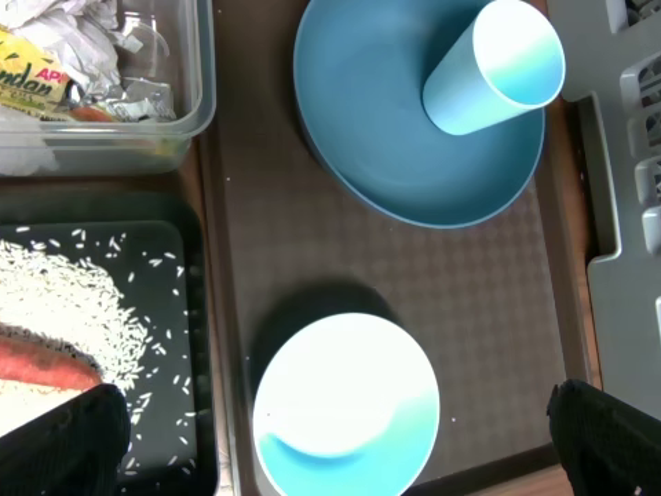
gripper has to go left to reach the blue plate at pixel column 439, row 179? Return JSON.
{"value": false}
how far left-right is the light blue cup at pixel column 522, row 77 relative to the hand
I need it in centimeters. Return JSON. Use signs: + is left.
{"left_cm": -13.8}
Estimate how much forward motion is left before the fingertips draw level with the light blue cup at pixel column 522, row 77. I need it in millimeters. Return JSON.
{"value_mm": 278}
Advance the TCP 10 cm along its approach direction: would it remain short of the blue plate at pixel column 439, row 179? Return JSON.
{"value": true}
